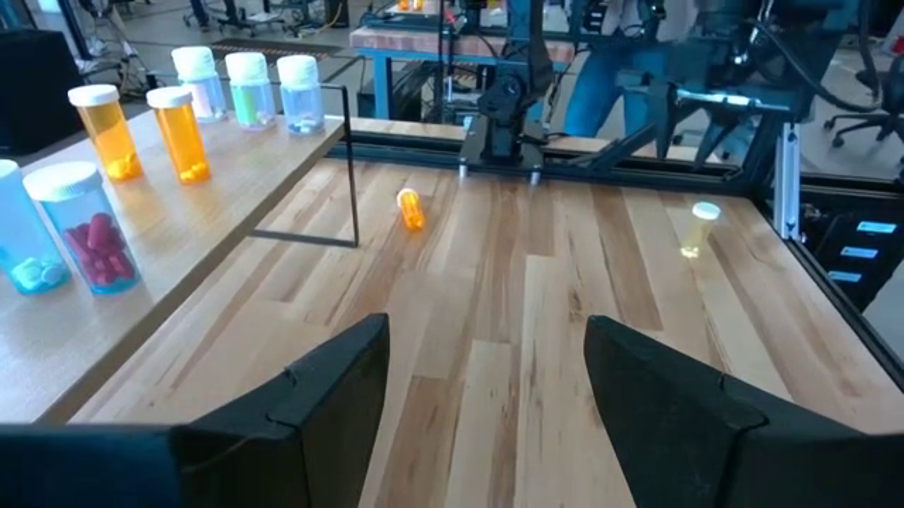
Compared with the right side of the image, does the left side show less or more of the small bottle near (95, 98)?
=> more
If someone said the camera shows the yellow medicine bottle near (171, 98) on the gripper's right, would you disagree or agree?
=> disagree
